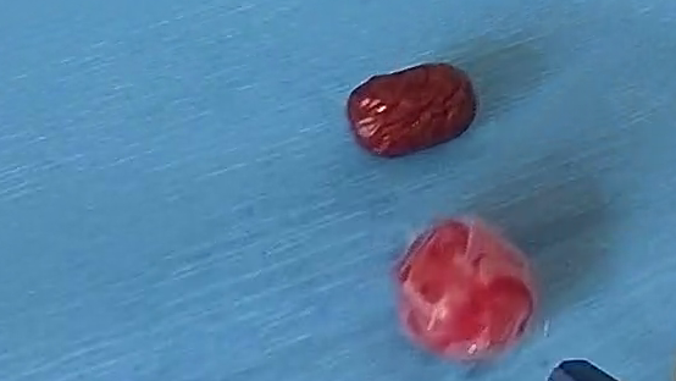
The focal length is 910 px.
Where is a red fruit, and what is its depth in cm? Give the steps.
Pixel: (466, 299)
Endpoints: (413, 243), (514, 344)
Apparent size = sqrt((514 - 413)**2 + (344 - 243)**2) = 143 px
Real size ~ 3.1 cm
Depth = focal length * real size / apparent size = 910 * 3.1 / 143 = 19.7 cm
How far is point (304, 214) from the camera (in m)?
0.219
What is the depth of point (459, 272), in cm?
18.6
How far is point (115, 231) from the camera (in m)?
0.218
